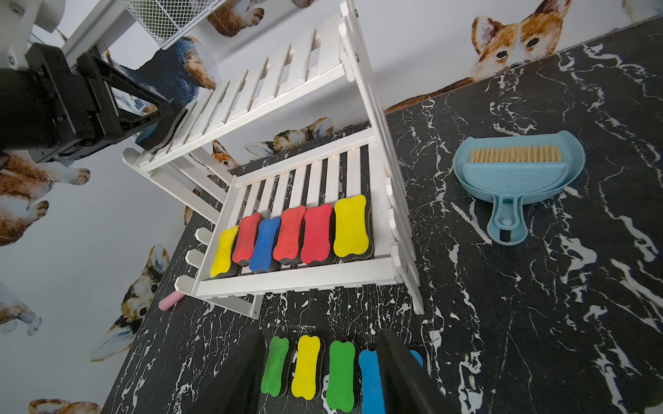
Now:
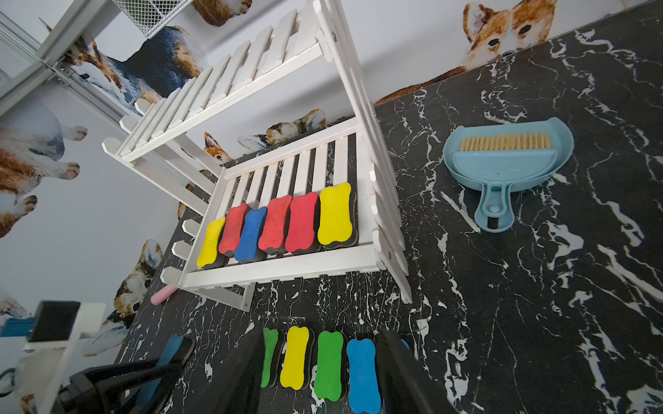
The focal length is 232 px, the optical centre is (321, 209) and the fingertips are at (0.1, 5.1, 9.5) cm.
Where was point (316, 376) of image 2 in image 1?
[328, 386]
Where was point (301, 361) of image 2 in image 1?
[313, 371]
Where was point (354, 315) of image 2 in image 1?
[365, 325]
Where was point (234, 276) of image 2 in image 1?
[248, 285]
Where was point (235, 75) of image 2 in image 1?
[255, 90]
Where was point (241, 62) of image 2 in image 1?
[261, 77]
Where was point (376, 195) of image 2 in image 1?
[393, 209]
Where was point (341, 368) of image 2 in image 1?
[353, 379]
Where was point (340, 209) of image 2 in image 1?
[356, 221]
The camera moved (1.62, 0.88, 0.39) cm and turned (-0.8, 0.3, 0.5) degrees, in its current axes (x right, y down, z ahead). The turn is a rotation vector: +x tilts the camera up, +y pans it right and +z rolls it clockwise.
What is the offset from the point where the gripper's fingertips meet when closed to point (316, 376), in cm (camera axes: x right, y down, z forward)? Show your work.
Same point in image 1: (328, 386)
Lens distortion: small
Without the rotation = (328, 386) rotated by (0.8, -0.3, -0.5) degrees = (328, 381)
Disparity in x = 328 - 316 = 12 px
Pixels from centre = 328 - 321 = 7 px
Depth = (focal length * move right - pixels from centre * move ahead) / disparity = (232 * 1.62 - 7 * 0.39) / 12 = (375.84 - 2.73) / 12 = 373.11 / 12 = 31.1 cm
Right of the camera ~ -0.6 cm
Down from the camera ~ 20.9 cm
Offset = (right, down, depth) - fingertips = (-0.6, 20.9, 31.1) - (0.1, 5.1, 9.5) = (-0.7, 15.8, 21.6) cm
Between the fingers? no
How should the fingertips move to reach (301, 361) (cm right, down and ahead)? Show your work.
Same point in image 1: (313, 371)
Lens distortion: small
Without the rotation = (313, 371) rotated by (0.8, -0.3, -0.5) degrees = (313, 366)
Disparity in x = 313 - 301 = 12 px
Pixels from centre = 313 - 321 = -8 px
Depth = (focal length * move right - pixels from centre * move ahead) / disparity = (232 * 1.62 - (-8) * 0.39) / 12 = (375.84 - (-3.12)) / 12 = 378.96 / 12 = 31.6 cm
Right of the camera ~ -2.7 cm
Down from the camera ~ 19.3 cm
Offset = (right, down, depth) - fingertips = (-2.7, 19.3, 31.6) - (0.1, 5.1, 9.5) = (-2.8, 14.2, 22.1) cm
Between the fingers? no
